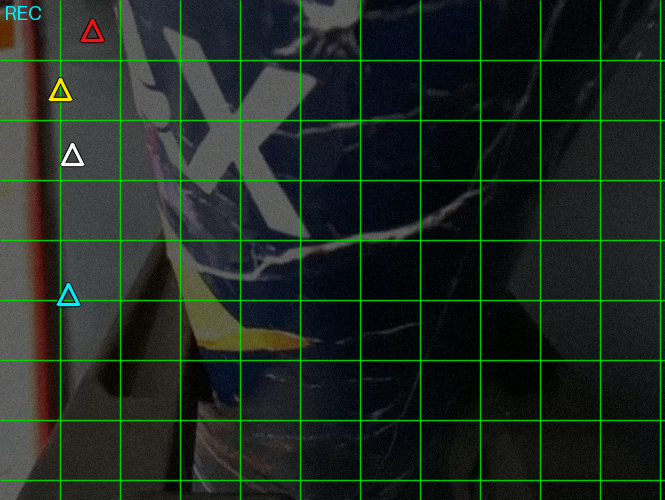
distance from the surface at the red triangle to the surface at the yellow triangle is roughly six centimetres
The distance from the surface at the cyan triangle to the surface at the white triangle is eight centimetres.
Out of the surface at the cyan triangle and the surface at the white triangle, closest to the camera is the surface at the cyan triangle.
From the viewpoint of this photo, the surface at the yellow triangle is thirty centimetres away.
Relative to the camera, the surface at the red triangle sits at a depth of thirty-three centimetres.
